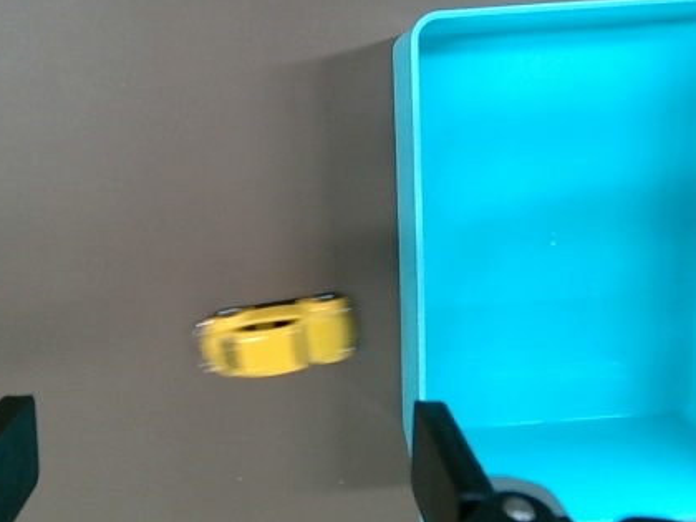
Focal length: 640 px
What would a ruler say the yellow beetle car is, lengthwise in millimetres? Just the number.
115
Quick check: width of the yellow beetle car in millimetres? Just the number.
48
Compute the depth of the yellow beetle car in camera coordinates. [millimetres] Just the number.
442
